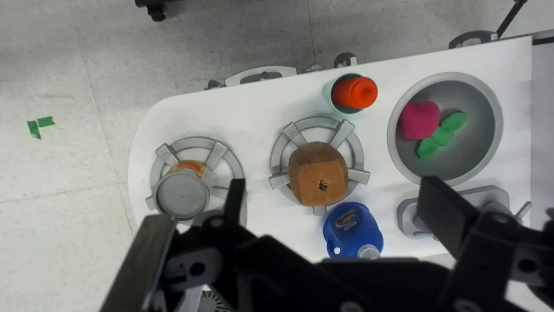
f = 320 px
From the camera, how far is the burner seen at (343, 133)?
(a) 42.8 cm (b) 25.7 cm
a
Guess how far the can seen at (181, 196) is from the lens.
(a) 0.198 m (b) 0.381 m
b
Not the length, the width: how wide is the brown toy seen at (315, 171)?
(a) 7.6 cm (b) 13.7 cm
a
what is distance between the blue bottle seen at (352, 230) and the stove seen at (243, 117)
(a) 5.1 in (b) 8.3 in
b
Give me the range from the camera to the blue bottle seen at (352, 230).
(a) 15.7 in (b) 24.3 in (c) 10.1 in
a
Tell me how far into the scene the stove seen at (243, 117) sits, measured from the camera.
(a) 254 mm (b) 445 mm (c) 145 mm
b
